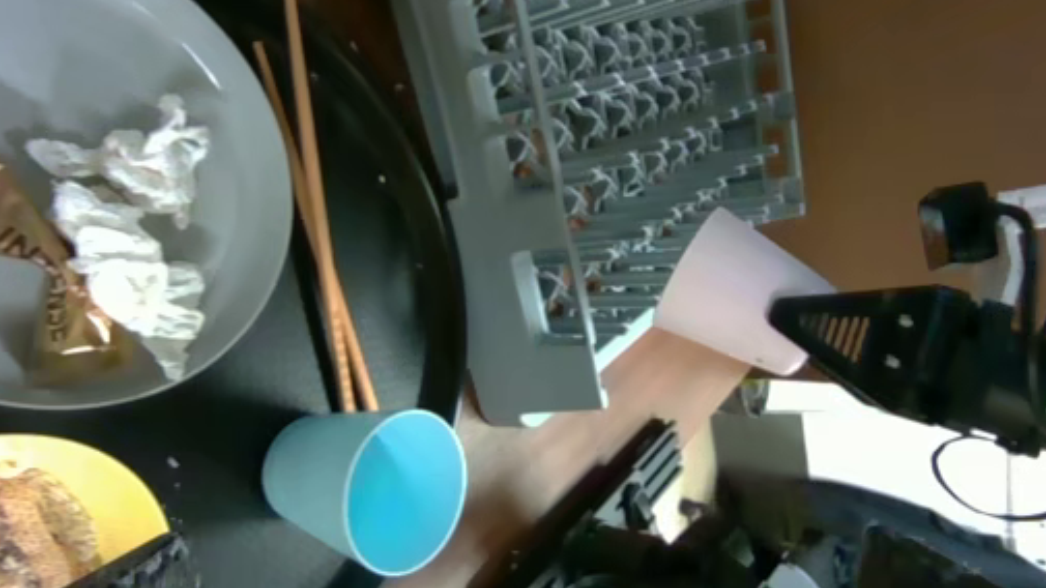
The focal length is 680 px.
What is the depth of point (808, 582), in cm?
47.1
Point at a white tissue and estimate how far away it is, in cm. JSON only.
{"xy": [146, 288], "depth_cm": 26.7}
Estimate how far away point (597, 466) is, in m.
0.613
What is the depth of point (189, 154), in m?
0.297
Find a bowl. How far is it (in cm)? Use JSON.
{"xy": [36, 46], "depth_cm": 26.6}
